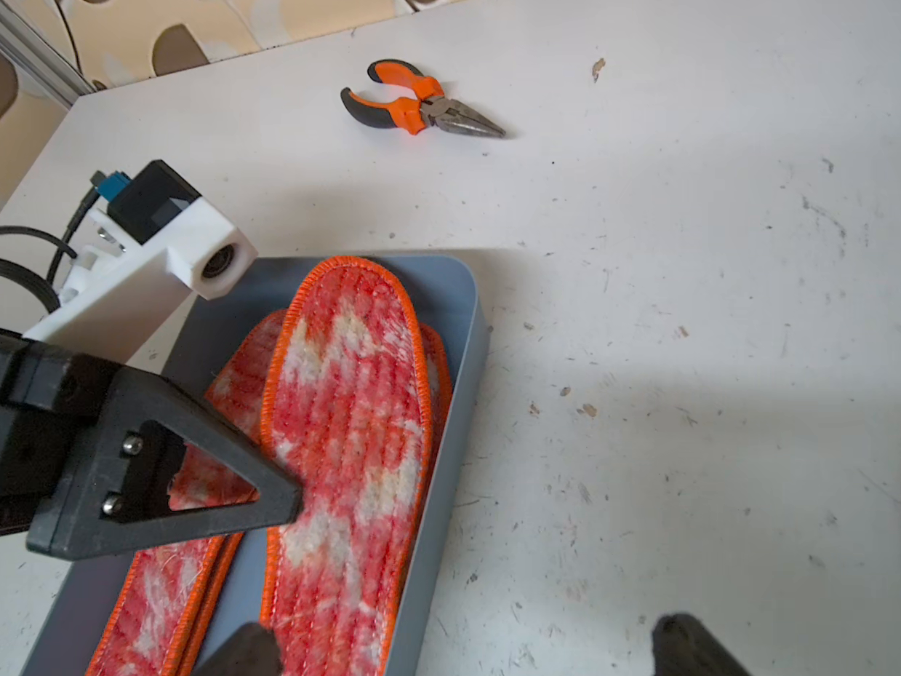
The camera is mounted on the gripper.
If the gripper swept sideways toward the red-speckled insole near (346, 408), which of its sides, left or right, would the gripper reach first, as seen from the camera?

Right.

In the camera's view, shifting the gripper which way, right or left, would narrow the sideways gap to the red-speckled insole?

Left.

